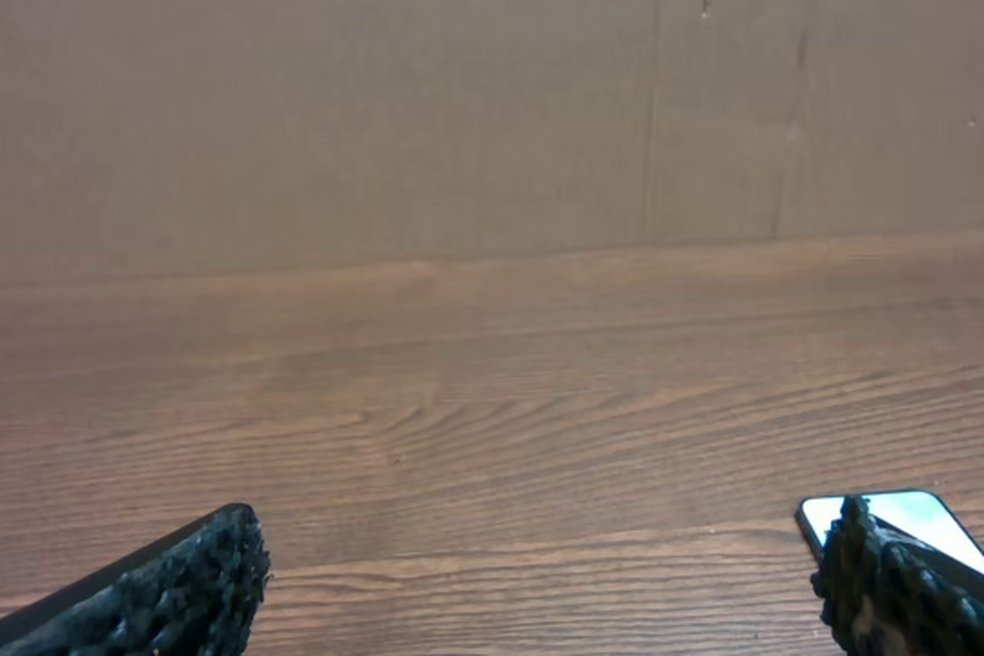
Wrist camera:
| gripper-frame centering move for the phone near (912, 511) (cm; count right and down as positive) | 18, 14 |
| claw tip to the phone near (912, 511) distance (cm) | 28 |
